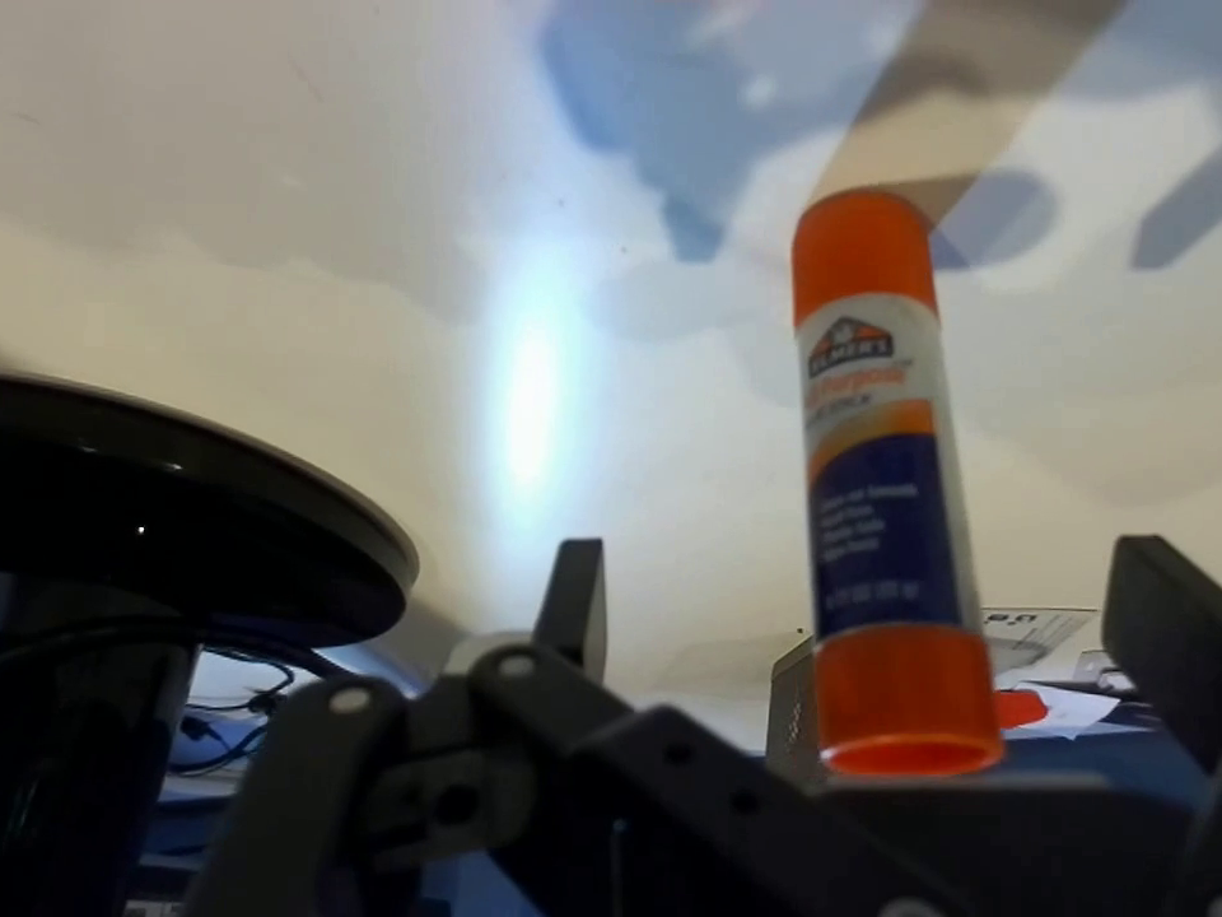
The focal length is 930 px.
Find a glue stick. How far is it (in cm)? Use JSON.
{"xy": [904, 664], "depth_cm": 13.8}
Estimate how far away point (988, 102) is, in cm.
15.8
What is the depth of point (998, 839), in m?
0.088
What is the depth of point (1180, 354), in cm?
22.2
